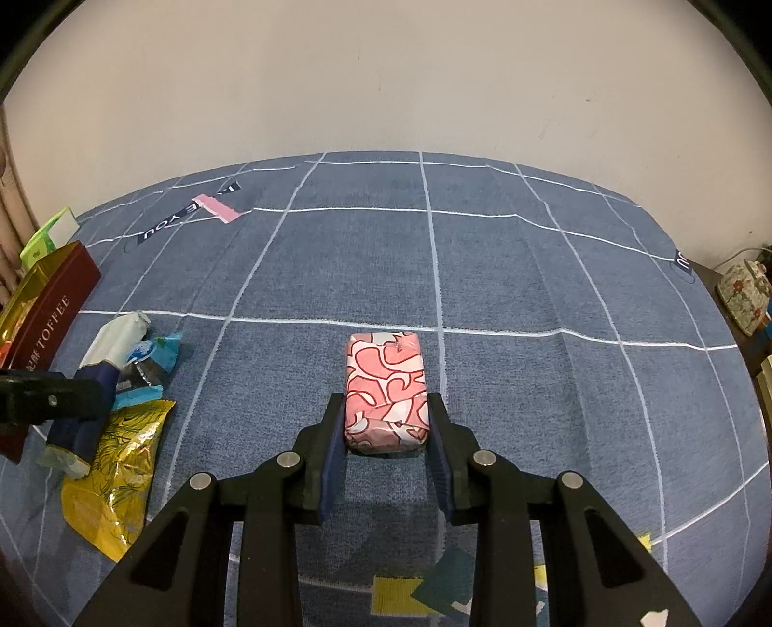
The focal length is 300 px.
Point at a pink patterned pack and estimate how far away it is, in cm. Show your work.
Pixel: (387, 410)
Edges: (346, 393), (426, 393)
Span in pixels = 426 − 346 = 80 px
Physical span ≈ 3.0 cm
Distance = focal length × physical span ÷ span in pixels = 300 × 3.0 ÷ 80 = 11.2 cm
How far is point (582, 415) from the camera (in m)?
0.121
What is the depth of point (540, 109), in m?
0.268
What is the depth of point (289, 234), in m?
0.219
